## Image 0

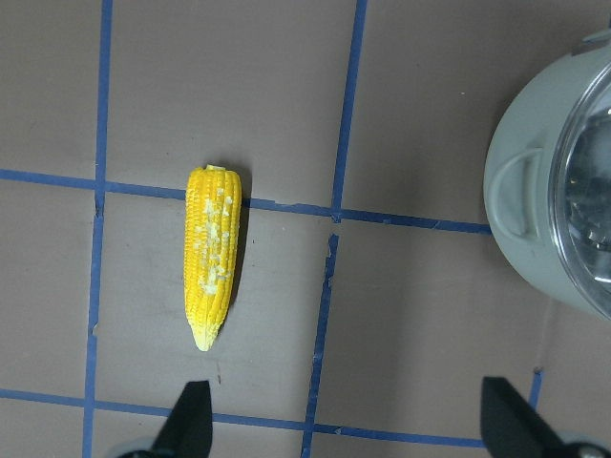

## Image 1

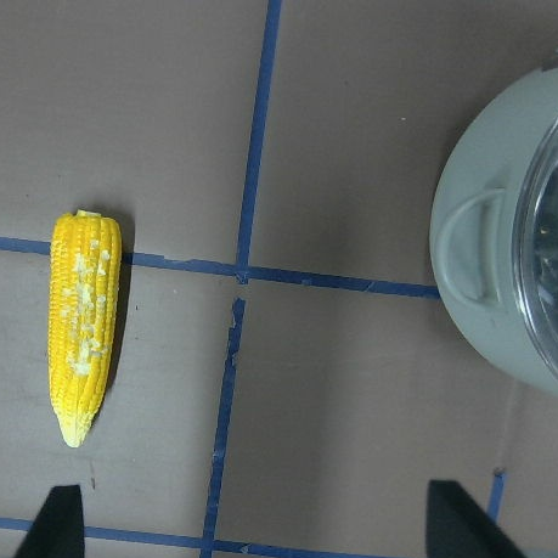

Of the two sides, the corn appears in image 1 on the left.
